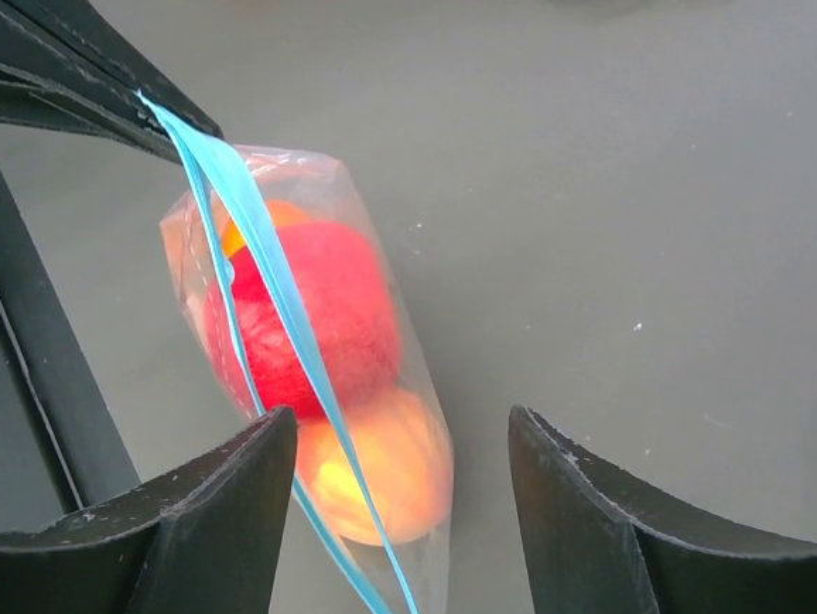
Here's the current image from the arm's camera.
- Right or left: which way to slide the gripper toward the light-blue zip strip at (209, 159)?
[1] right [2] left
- 2
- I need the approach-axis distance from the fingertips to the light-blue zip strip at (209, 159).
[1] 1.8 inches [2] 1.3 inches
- 1
